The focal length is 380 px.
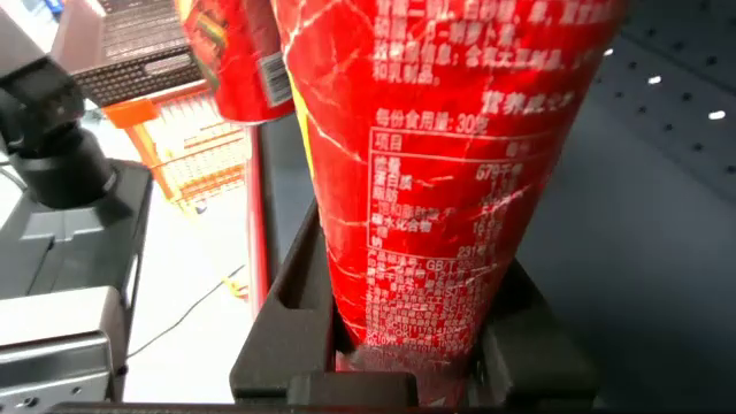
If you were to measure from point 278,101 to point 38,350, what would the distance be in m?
0.315

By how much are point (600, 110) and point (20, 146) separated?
0.540m

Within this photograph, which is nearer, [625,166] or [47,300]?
[625,166]

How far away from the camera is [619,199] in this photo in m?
0.248

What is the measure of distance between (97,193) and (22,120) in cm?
10.9

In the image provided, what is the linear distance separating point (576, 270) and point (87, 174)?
0.486m

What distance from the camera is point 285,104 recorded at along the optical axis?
25.4 cm

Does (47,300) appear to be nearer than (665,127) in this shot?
No

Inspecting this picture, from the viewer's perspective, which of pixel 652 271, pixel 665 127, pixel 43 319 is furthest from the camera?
pixel 43 319

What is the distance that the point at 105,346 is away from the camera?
349mm

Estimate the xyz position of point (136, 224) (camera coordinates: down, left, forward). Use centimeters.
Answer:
(2.3, 26.3, 44.2)

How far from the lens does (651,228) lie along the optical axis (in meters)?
0.231

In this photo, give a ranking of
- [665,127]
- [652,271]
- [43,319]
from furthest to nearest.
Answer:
1. [43,319]
2. [665,127]
3. [652,271]

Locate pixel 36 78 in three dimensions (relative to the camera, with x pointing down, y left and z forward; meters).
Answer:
(-0.121, 0.313, 0.366)

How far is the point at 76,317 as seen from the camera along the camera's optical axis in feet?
1.155

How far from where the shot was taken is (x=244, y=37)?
0.222m

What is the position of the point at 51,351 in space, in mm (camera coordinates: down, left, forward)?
(130, 276, 338)

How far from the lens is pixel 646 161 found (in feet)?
0.887

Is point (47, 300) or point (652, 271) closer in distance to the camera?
point (652, 271)

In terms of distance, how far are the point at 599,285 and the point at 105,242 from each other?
1.521 feet

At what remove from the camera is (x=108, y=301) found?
36.6cm

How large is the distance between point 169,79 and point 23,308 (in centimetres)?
42.6

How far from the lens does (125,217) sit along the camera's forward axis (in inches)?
17.42
